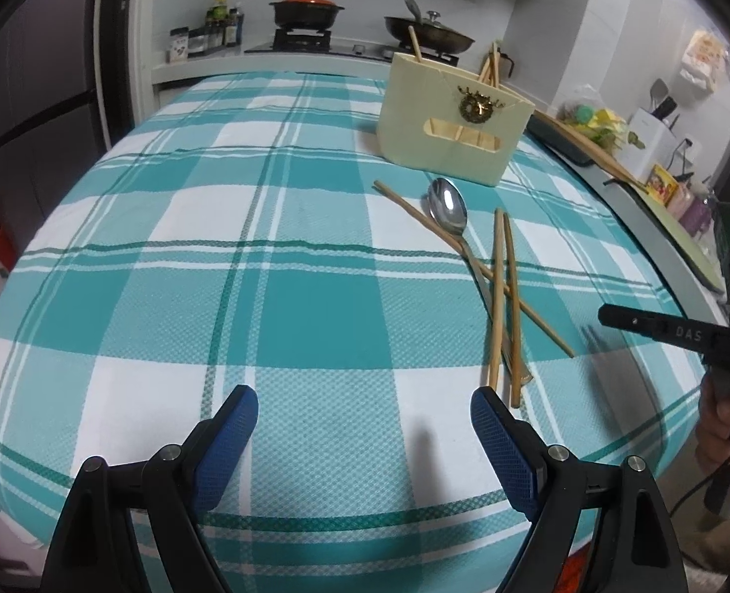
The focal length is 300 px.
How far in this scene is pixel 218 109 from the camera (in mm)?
390

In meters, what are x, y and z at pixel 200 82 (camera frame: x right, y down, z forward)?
(-0.401, -0.534, 0.533)

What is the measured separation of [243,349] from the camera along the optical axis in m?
0.151

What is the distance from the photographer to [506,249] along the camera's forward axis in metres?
0.258

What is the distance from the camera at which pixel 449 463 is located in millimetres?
129

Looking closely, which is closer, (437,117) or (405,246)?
(405,246)

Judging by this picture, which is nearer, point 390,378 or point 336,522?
point 336,522

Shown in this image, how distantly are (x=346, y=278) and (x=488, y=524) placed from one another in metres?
0.168

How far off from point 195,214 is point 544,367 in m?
0.287

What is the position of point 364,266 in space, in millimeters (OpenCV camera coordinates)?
(0, -21, 208)

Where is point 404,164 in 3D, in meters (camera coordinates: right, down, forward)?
(0.045, -0.151, 0.324)

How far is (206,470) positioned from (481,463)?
0.128m

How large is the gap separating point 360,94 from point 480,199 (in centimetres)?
40.0

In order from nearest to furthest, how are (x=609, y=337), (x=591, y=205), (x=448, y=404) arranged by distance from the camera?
1. (x=448, y=404)
2. (x=609, y=337)
3. (x=591, y=205)

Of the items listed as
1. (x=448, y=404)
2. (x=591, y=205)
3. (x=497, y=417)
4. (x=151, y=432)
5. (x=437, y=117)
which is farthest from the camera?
(x=591, y=205)

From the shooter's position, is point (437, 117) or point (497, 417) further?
point (437, 117)

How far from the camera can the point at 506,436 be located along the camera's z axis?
8.0 cm

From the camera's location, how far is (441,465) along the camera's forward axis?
12.9 centimetres

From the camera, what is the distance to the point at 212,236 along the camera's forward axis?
202 mm

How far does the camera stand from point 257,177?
0.855 ft

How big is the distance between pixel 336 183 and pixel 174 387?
0.223m

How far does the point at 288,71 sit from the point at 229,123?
1.377 ft

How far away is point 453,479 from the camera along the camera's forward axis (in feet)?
0.406
